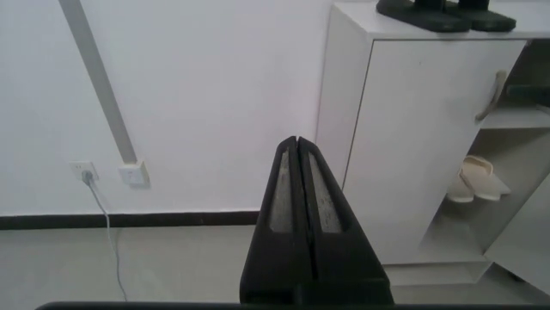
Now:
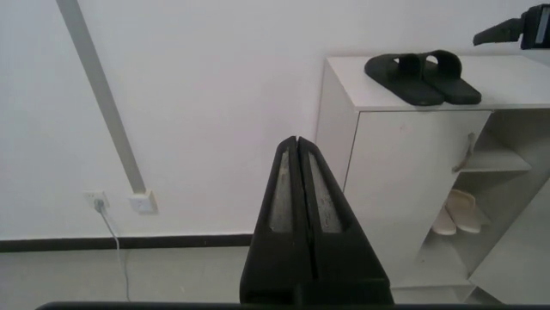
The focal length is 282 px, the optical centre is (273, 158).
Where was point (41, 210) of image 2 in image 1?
[25, 183]
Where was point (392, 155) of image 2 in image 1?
[409, 97]
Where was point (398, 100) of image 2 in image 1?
[417, 30]
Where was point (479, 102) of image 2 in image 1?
[512, 28]
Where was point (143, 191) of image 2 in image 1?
[134, 161]
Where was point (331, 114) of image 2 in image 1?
[338, 63]
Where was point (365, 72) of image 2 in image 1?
[378, 11]
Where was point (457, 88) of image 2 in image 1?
[486, 16]
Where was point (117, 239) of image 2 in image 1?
[107, 216]
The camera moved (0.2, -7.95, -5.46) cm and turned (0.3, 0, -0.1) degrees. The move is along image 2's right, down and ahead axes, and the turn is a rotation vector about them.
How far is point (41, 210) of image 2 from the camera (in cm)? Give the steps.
Match in image 1: (25, 183)
Lens distortion: small
Without the rotation = (25, 183) rotated by (-0.3, 0, 0.1) degrees = (25, 184)
Shift in y = 184 - 210 = -26 px
Pixels from centre = 184 - 158 = 26 px
Depth = (focal length * move down - pixels from centre * move ahead) / shift = (282 * (-7.95) - 26 * (-5.46)) / (-26) = (-2241.9 - (-141.96)) / (-26) = -2099.94 / (-26) = 80.8 cm
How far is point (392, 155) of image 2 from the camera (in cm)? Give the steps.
Match in image 1: (409, 97)
Lens distortion: small
Without the rotation = (409, 97) rotated by (-0.3, 0, 0.1) degrees = (409, 99)
Shift in y = 99 - 155 = -56 px
Pixels from centre = 99 - 158 = -59 px
Depth = (focal length * move down - pixels from centre * move ahead) / shift = (282 * (-7.95) - (-59) * (-5.46)) / (-56) = (-2241.9 - 322.14) / (-56) = -2564.04 / (-56) = 45.8 cm
